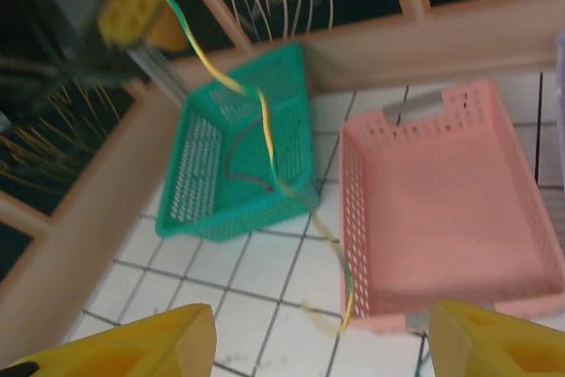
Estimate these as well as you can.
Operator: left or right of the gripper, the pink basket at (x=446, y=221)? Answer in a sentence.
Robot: The side of the gripper that the pink basket is on is the right.
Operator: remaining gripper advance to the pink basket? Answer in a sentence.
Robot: The axial distance from the jaws to the pink basket is 35 centimeters.
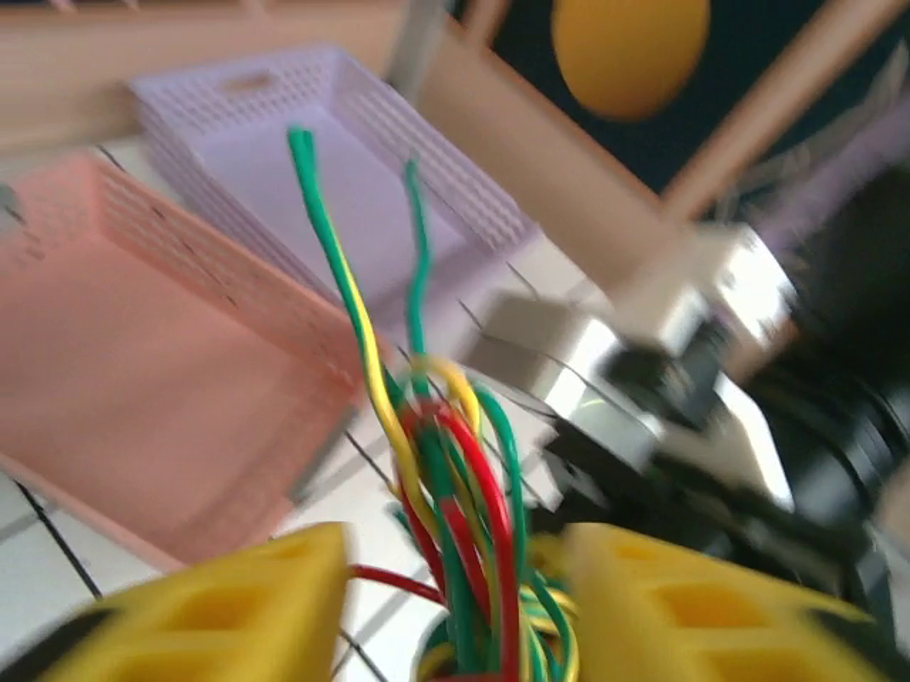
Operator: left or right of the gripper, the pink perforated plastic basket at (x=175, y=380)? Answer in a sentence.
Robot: The side of the gripper that the pink perforated plastic basket at (x=175, y=380) is on is the left.
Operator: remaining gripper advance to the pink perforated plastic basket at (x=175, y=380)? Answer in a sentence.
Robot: The axial distance from the jaws to the pink perforated plastic basket at (x=175, y=380) is 31 centimeters.
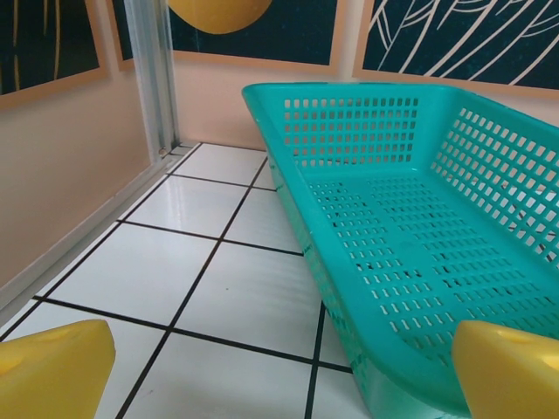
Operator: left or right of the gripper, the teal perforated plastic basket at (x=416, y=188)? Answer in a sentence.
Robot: The side of the gripper that the teal perforated plastic basket is on is the right.
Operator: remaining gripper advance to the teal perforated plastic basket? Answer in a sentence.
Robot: The axial distance from the jaws to the teal perforated plastic basket is 31 centimeters.
